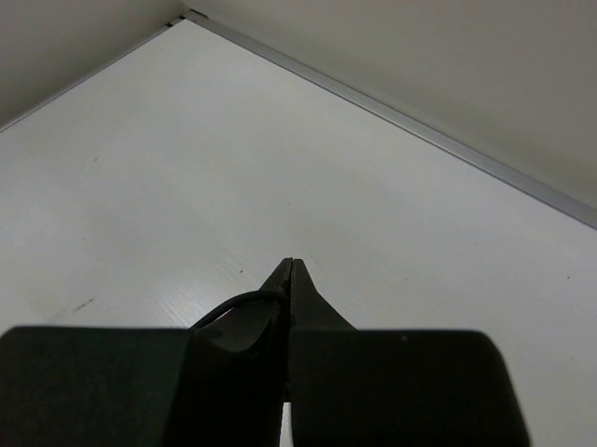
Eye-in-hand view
**please estimate depth for the point at (x=177, y=224)
Answer in cm. Just the number.**
41

**What's the distance to the point at (x=389, y=250) from the camera position? Answer in cm. Just the number.**
38

**Please give distance of the point at (x=389, y=250) from the point at (x=523, y=379). Answer in cm. Just the number.**
16

